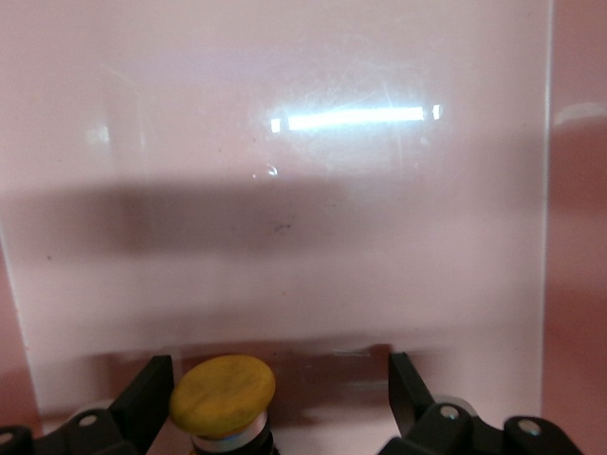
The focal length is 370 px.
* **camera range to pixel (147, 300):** 15.1 cm.
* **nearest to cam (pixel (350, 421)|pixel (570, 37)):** Pixel (570, 37).
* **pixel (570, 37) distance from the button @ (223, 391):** 17.2 cm.
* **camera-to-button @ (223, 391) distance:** 13.3 cm.
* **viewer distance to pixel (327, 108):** 13.8 cm.
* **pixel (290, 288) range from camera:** 15.0 cm.
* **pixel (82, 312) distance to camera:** 15.2 cm.
